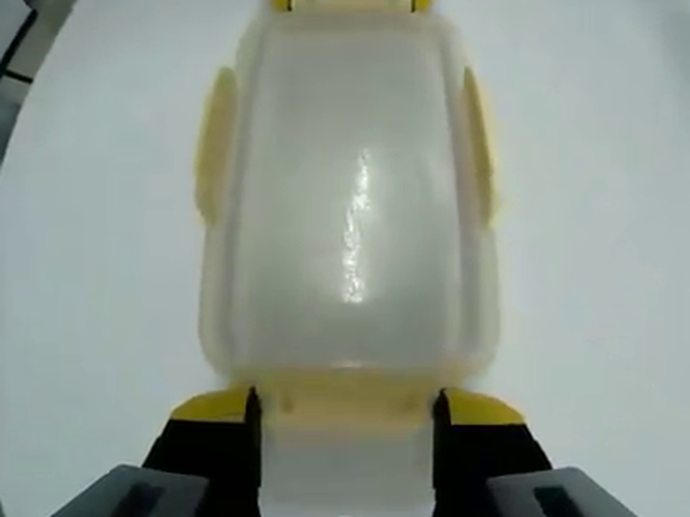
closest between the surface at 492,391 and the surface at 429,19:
The surface at 492,391
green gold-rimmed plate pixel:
No green gold-rimmed plate in this image
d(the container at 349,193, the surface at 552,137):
103 mm
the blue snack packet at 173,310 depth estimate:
Not in the image
